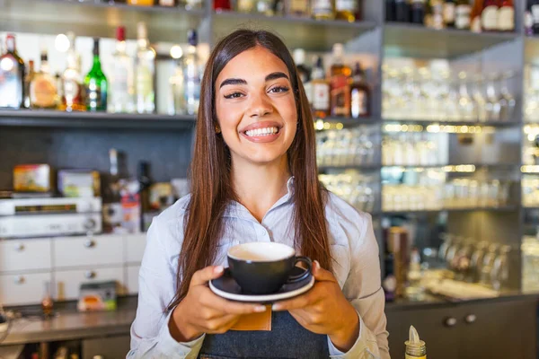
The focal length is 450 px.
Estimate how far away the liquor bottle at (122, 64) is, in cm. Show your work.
Edge pixels: (121, 25), (121, 112)
True span ≈ 35.8 cm
Apparent span = 112 - 25 = 87 px
Depth = focal length × true span / apparent span = 450 × 35.8 / 87 = 185.2 cm
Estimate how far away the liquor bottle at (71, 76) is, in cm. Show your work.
Edge pixels: (72, 32), (71, 111)
True span ≈ 31.2 cm
Apparent span = √((72 - 71)² + (111 - 32)²) = 79 px
Depth = focal length × true span / apparent span = 450 × 31.2 / 79 = 177.7 cm
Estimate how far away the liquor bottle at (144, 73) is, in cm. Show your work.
Edge pixels: (144, 22), (143, 113)
True span ≈ 38.1 cm
Apparent span = √((144 - 143)² + (113 - 22)²) = 91 px
Depth = focal length × true span / apparent span = 450 × 38.1 / 91 = 188.4 cm
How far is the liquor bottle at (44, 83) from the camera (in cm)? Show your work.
Edge pixels: (44, 50), (44, 108)
True span ≈ 22.3 cm
Apparent span = 108 - 50 = 58 px
Depth = focal length × true span / apparent span = 450 × 22.3 / 58 = 173.0 cm
